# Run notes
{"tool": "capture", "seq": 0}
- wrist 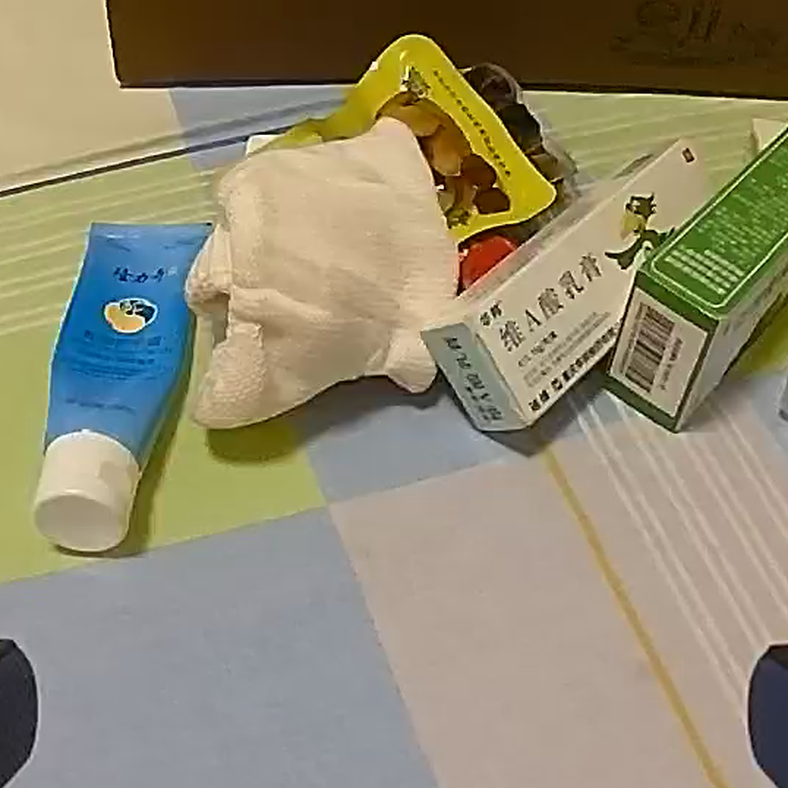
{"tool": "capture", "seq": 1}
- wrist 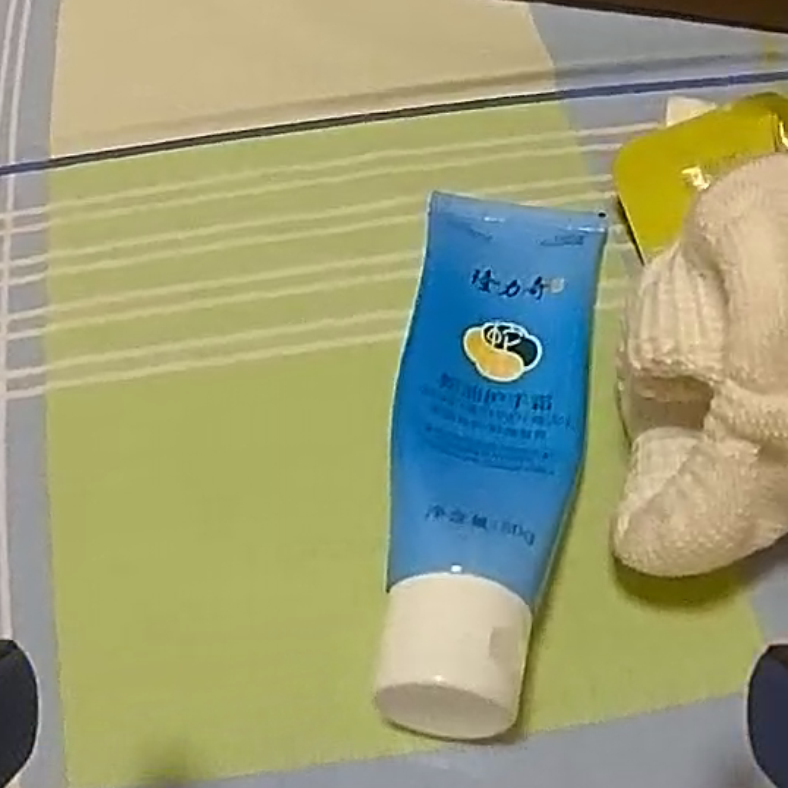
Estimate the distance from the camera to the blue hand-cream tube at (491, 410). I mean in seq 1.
236mm
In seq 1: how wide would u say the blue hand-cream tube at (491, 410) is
39mm
